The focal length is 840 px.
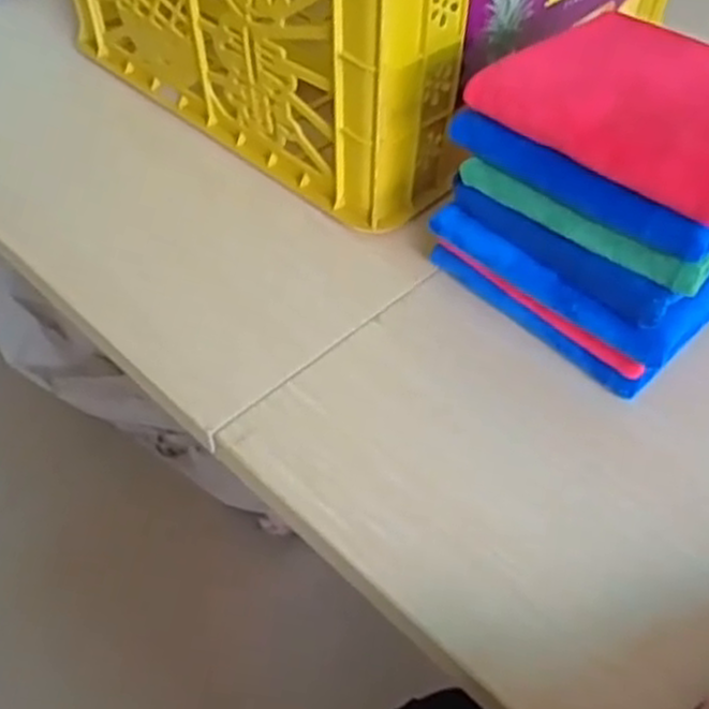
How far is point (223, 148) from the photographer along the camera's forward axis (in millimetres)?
703

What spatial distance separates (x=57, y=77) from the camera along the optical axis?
0.774 meters

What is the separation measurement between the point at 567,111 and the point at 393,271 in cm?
19.1

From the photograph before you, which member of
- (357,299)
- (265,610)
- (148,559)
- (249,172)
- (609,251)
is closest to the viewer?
(609,251)

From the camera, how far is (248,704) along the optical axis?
1288 millimetres

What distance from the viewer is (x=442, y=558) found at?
1.532 feet

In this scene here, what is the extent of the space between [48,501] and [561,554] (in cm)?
129.0

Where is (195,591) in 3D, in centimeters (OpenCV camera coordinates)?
(-25.0, 37.7, 140.4)

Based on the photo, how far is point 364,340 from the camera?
564 mm

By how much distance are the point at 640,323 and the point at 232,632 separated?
103.9 centimetres

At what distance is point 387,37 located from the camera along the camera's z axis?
52.1 centimetres

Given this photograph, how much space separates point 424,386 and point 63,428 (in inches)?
46.81

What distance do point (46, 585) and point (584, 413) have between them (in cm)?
129.0

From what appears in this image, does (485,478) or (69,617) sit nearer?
(485,478)

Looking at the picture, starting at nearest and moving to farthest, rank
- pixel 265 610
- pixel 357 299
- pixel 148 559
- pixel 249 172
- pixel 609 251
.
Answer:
pixel 609 251, pixel 357 299, pixel 249 172, pixel 265 610, pixel 148 559

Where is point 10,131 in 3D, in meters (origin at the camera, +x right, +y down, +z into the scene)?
(-0.281, -0.184, 0.710)

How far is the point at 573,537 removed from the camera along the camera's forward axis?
0.464m

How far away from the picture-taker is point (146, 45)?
720mm

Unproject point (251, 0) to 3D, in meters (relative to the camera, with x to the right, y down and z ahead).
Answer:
(-0.071, -0.244, 0.573)

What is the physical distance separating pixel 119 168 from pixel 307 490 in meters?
0.337

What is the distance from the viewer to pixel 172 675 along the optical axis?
1.396 m

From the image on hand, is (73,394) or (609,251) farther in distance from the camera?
(73,394)

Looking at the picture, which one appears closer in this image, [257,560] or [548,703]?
[548,703]
